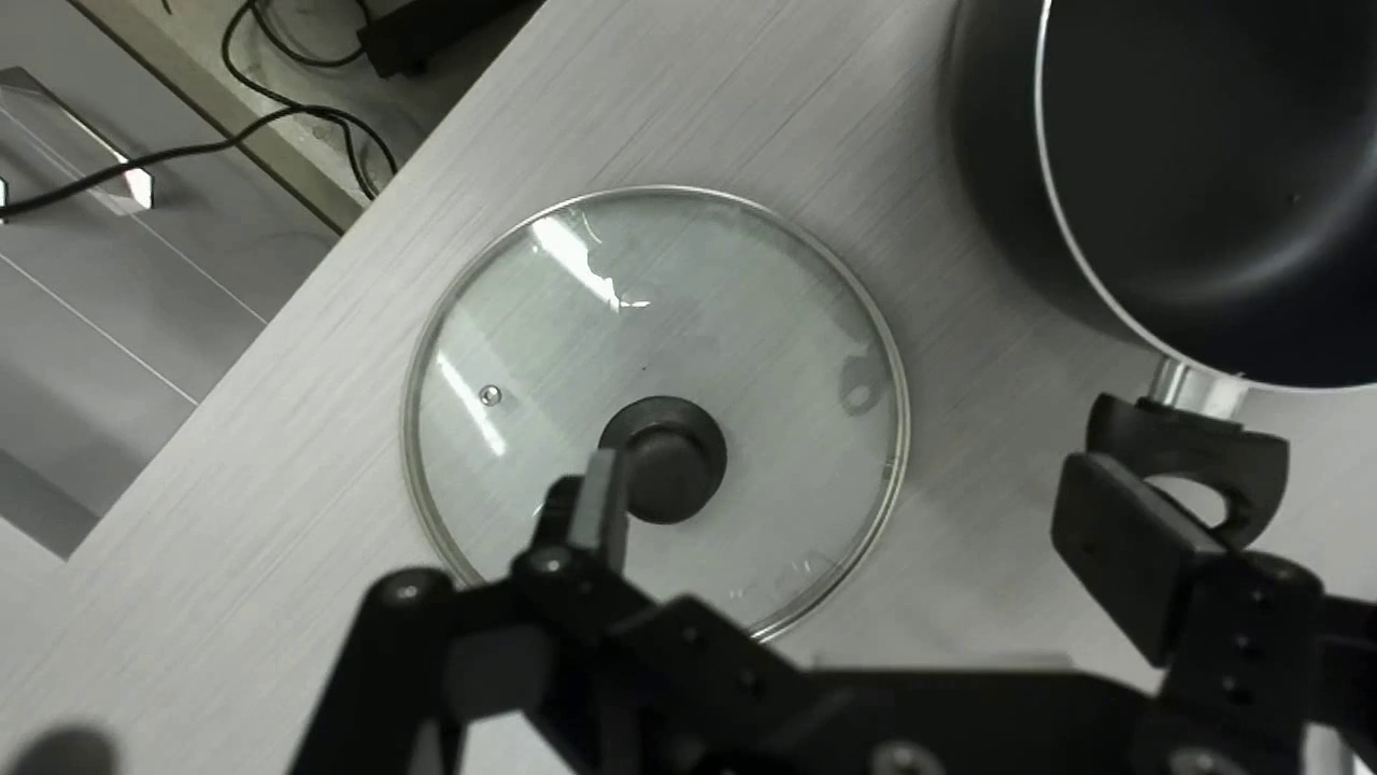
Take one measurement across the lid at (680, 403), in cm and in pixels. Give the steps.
Actual span ~ 25.0 cm
Opposite edges: (417, 353), (907, 447)
Span in the image = sqrt((907 - 417)**2 + (447 - 353)**2) = 499 px
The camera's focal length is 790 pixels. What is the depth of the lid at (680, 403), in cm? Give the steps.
Distance = focal length * actual span / span in the image = 790 * 25.0 / 499 = 39.6 cm
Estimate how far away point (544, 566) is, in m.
0.112
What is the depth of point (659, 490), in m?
0.340
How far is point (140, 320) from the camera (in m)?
0.652
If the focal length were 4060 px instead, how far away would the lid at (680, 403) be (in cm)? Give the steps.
Distance = focal length * actual span / span in the image = 4060 * 25.0 / 499 = 203.4 cm
